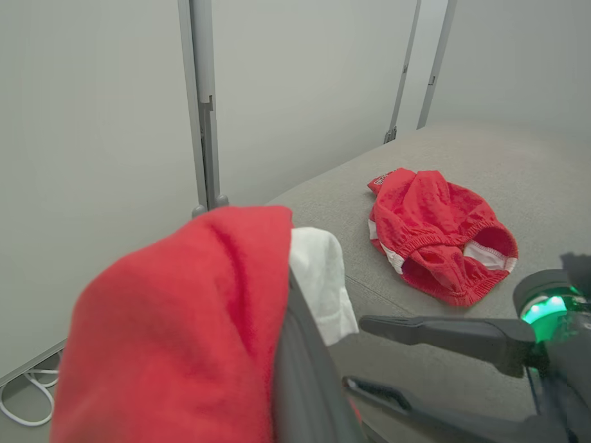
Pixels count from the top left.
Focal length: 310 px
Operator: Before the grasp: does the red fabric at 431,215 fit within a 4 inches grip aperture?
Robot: no
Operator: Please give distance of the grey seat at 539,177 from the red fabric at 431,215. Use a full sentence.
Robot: The grey seat at 539,177 and the red fabric at 431,215 sit about 15.5 inches from each other.
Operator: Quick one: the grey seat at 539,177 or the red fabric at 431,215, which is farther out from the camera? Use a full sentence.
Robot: Depth comparison of the red fabric at 431,215 and the grey seat at 539,177: the farther is the grey seat.
